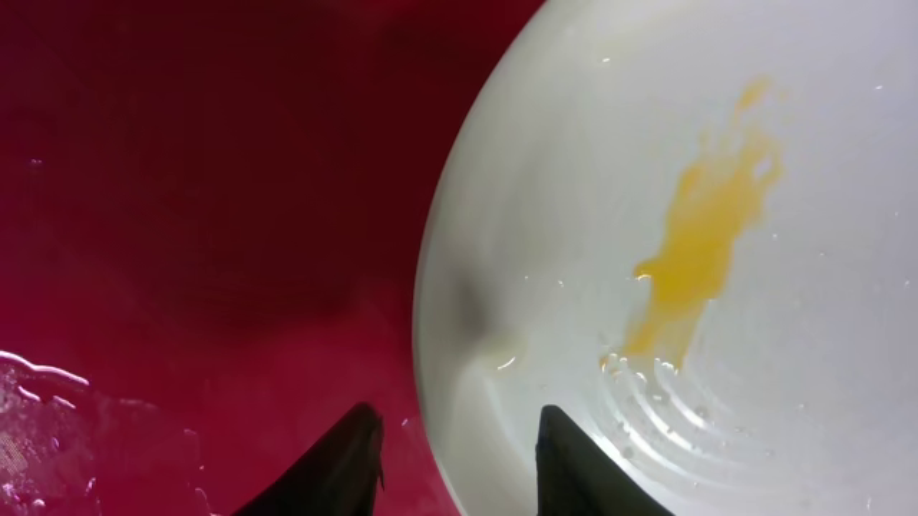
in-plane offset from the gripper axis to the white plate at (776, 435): right: 8.5 centimetres, down: 2.2 centimetres
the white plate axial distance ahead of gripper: 2.0 centimetres
